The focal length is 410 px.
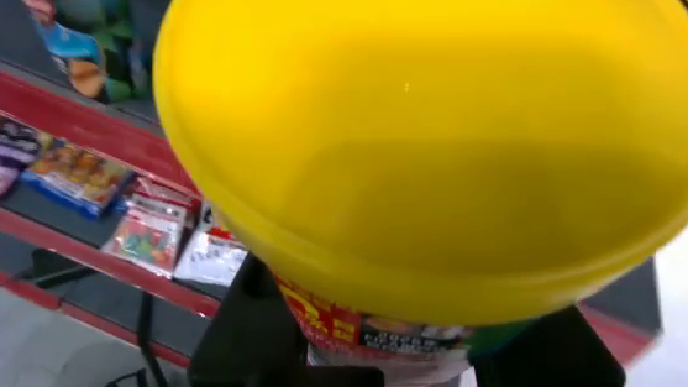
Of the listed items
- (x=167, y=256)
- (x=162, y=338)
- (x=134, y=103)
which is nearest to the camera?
(x=134, y=103)

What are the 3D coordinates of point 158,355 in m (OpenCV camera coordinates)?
(-0.439, 0.385, 0.960)

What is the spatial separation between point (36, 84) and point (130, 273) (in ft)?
1.381

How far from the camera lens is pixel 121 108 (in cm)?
32.2

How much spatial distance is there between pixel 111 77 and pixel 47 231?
51.0 cm

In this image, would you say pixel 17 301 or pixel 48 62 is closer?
pixel 48 62

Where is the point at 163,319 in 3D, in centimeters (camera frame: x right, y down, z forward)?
(-43.5, 30.6, 98.1)

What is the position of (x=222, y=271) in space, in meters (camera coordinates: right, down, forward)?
(-0.194, 0.127, 0.655)

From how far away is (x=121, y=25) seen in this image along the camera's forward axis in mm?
290

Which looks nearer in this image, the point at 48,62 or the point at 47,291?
the point at 48,62

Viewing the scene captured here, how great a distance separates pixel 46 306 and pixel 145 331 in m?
0.270

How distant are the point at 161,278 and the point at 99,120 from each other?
407 mm

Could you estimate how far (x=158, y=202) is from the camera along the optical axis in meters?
0.682

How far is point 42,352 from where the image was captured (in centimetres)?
99.6

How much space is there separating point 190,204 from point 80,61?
1.343 ft

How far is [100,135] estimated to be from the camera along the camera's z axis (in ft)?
1.060

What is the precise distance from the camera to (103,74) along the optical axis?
30.6cm

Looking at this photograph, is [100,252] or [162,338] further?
[162,338]

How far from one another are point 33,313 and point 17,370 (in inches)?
5.20

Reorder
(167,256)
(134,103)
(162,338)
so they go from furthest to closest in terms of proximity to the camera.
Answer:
(162,338) > (167,256) > (134,103)

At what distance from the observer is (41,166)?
0.701m

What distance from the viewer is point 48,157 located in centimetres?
71.0

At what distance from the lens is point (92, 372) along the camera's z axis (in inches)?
38.64
